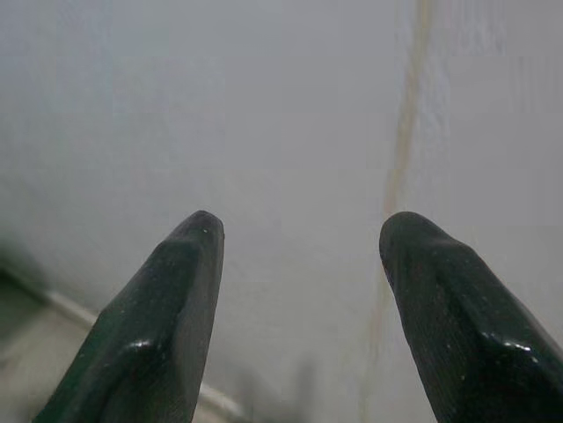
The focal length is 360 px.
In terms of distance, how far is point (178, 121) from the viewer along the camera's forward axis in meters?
0.289

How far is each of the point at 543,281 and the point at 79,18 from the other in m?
0.375

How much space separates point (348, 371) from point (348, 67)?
12.70 inches

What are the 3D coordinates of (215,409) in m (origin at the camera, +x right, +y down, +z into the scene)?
(-0.133, 0.417, 0.734)

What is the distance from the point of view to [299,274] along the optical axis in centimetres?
33.2

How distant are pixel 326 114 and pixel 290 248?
0.134 meters

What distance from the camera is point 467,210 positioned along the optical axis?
0.705 ft

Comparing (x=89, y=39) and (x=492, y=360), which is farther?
(x=89, y=39)

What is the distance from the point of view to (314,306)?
34.9cm

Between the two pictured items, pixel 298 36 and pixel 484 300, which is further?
pixel 298 36

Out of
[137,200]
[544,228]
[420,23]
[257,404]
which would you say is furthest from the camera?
[257,404]

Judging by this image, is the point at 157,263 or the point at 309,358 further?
the point at 309,358

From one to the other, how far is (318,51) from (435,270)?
0.164 m

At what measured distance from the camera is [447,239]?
7.7cm

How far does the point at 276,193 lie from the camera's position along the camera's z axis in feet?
0.929

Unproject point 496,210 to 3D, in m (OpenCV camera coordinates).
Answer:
(0.126, 0.001, 0.206)

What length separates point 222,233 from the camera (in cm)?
9.8

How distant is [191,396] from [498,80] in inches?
7.22

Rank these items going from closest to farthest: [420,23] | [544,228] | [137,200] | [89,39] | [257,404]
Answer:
[420,23] → [544,228] → [89,39] → [137,200] → [257,404]

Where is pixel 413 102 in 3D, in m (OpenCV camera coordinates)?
(0.073, -0.057, 0.193)

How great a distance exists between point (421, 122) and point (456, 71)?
0.031m

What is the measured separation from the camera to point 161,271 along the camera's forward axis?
6.7cm

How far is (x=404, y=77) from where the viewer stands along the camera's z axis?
0.188m
